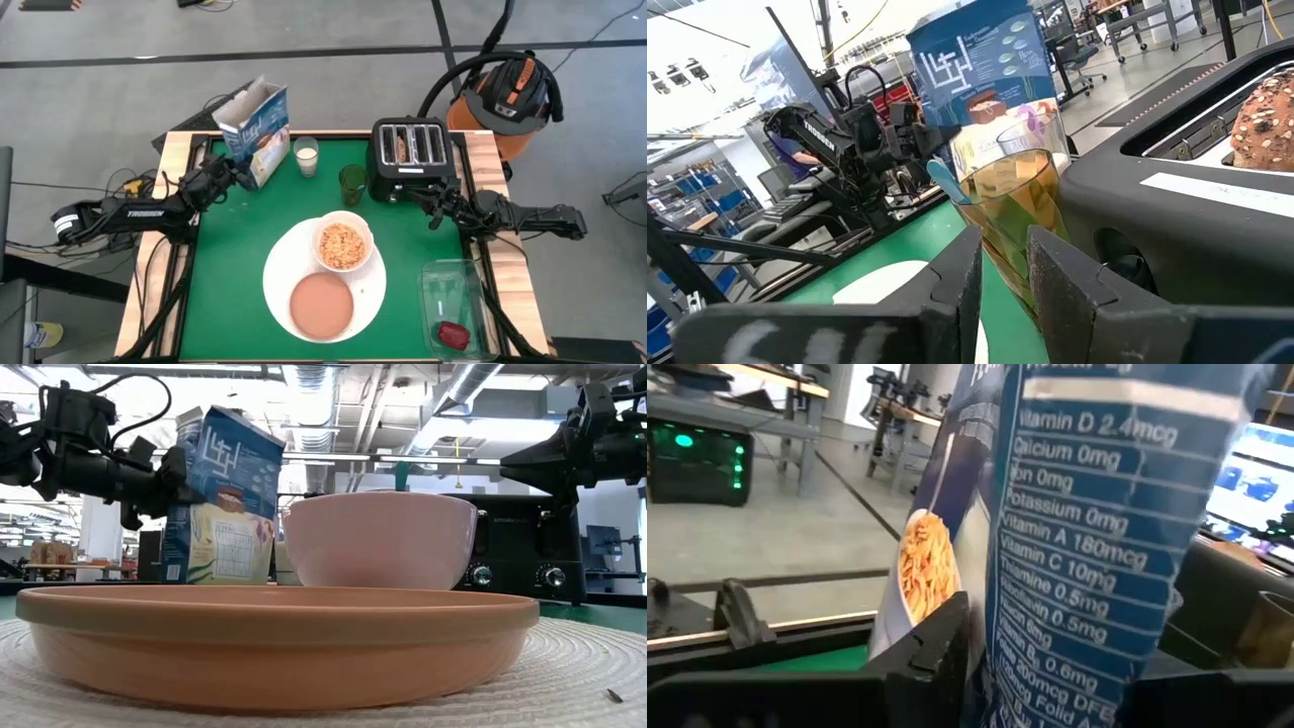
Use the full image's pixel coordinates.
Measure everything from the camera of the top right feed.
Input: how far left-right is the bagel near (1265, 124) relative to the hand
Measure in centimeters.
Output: 13.4 cm to the right
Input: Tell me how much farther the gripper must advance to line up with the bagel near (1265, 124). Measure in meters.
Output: 0.063 m
